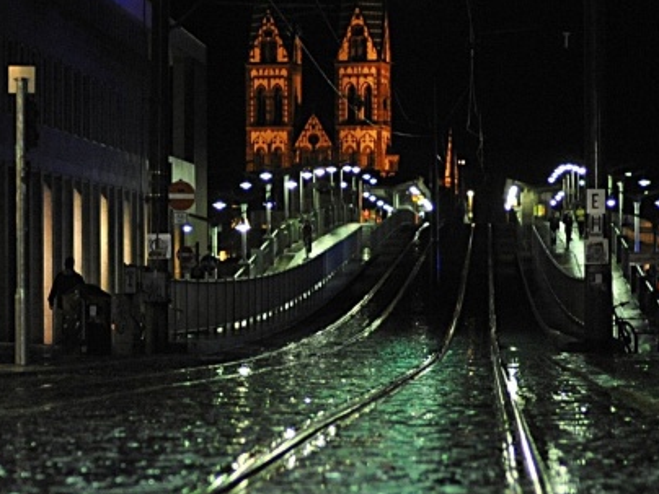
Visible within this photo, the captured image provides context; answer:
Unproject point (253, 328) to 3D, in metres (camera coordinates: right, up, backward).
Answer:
(-1.65, -1.78, -47.33)

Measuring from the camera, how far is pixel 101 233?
226 ft

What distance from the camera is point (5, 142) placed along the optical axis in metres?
56.7

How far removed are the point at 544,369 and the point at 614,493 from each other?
57.1 feet

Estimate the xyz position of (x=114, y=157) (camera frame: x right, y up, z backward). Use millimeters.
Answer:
(-7124, 2978, -72158)

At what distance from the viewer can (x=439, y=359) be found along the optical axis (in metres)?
30.3

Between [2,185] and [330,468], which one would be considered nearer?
[330,468]

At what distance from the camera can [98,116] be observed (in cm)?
6930

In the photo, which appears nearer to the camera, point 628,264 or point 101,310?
point 101,310

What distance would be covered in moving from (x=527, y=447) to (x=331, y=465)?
170 centimetres

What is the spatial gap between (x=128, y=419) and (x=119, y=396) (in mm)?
3446

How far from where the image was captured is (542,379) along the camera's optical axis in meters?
23.5

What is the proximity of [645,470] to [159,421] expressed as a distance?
183 inches

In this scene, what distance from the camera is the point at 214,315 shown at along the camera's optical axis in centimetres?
4192

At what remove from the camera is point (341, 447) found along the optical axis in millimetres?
12201

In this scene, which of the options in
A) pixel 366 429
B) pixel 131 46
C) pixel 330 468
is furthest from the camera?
pixel 131 46

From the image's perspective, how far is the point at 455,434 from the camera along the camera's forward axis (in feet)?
44.4

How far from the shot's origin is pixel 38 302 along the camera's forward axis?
57.2 m

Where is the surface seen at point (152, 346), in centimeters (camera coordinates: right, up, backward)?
(-270, -152, -3306)

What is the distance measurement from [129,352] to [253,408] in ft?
53.9

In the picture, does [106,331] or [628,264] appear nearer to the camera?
[106,331]

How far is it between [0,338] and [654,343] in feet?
61.3

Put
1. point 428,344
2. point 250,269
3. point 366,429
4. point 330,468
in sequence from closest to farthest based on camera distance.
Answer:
1. point 330,468
2. point 366,429
3. point 428,344
4. point 250,269
